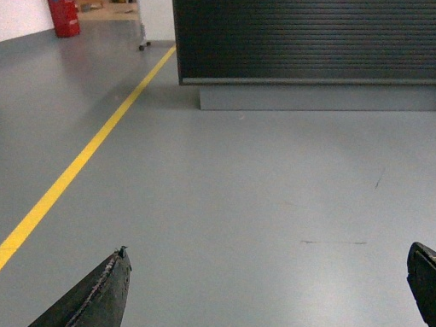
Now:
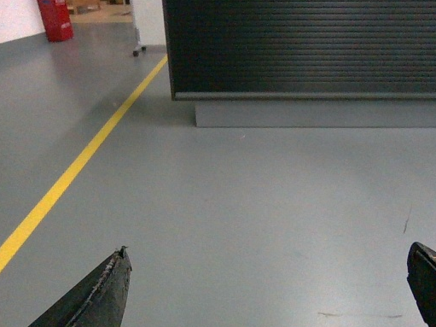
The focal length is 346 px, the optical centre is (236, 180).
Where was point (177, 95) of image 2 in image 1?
[183, 80]
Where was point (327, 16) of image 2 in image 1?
[317, 10]
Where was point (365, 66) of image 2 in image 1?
[351, 55]
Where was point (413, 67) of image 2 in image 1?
[394, 56]
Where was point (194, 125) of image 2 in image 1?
[199, 108]
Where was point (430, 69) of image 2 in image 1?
[409, 58]
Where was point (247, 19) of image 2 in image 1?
[247, 12]
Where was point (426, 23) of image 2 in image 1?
[404, 17]
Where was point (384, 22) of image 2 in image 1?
[367, 16]
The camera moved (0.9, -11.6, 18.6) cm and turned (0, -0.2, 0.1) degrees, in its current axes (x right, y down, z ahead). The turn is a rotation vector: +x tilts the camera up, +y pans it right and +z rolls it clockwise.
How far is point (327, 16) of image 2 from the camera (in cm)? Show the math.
Match in image 1: (317, 10)
Lens distortion: small
With the camera's turn undone = (317, 10) rotated by (0, 0.2, -0.1) degrees = (318, 10)
Shift in x = 318 - 327 = -9 px, too small to triangulate
Estimated depth: about 135.5 cm
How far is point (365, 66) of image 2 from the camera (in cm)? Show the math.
Match in image 1: (351, 55)
Lens distortion: small
With the camera's turn undone = (351, 55) rotated by (0, 0.2, -0.1) degrees = (352, 55)
Shift in x = 352 - 365 = -13 px
Pixels from centre = 352 - 236 = 116 px
Depth = (focal length * move right - pixels from centre * move ahead) / shift = (346 * 0.9 - 116 * 18.6) / (-13) = (311.4 - 2157.6) / (-13) = -1846.2 / (-13) = 142.0 cm
